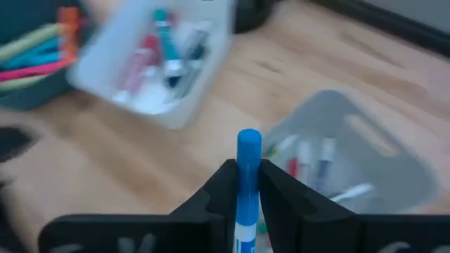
If you covered the right half of this photo with your hand, would most of the grey bin at (351, 165) still be visible?
=> no
If the camera wanted to lean toward the grey bin at (351, 165), which way would it lean, right or left?
=> right
